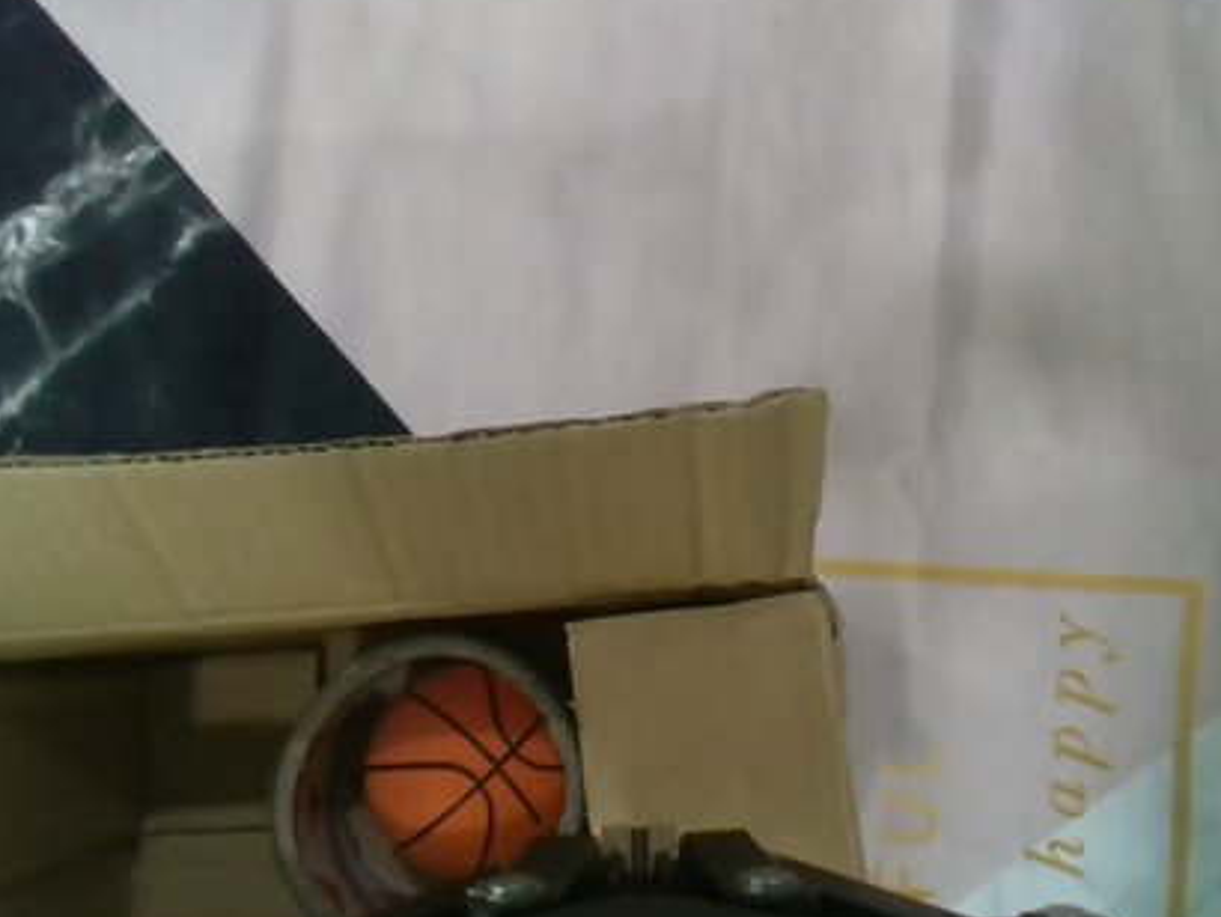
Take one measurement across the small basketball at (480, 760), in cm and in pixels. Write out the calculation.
Actual span ≈ 5.3 cm
Edges: (378, 822), (547, 721)
Span in pixels = sqrt((547 - 378)^2 + (822 - 721)^2) = 197 px
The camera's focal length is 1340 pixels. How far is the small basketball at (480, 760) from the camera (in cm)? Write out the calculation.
Depth = focal length * actual span / span in pixels = 1340 * 5.3 / 197 = 36.1 cm
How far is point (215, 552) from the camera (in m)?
0.26
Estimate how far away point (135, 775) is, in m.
0.40
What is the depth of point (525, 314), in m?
0.43
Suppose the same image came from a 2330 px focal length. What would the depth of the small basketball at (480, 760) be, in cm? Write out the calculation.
Depth = focal length * actual span / span in pixels = 2330 * 5.3 / 197 = 62.7 cm
